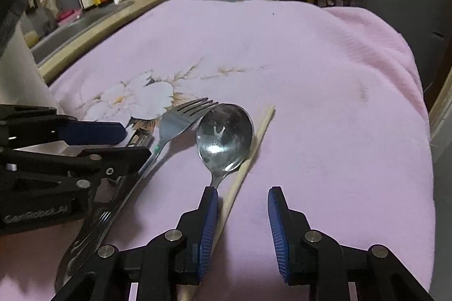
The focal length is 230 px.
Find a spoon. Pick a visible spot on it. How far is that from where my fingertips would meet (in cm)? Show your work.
Where the fingertips would meet: at (241, 197), depth ≈ 12.9 cm
Spoon: at (224, 131), depth ≈ 14.3 cm
Forward = object depth − fingertip depth = 14.3 − 12.9 = 1.4 cm
Right of the fingertips ≈ -1.1 cm
Down from the fingertips ≈ -3.9 cm
Total distance = √(forward² + right² + down²) = √(1.4² + (-1.1)² + (-3.9)²) = 4.3 cm
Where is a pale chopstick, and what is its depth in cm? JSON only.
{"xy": [186, 292], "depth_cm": 9.3}
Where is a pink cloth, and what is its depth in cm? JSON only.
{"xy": [346, 150], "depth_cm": 14.4}
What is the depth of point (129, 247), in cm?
11.3
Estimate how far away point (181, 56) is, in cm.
24.8
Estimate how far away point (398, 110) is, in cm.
16.2
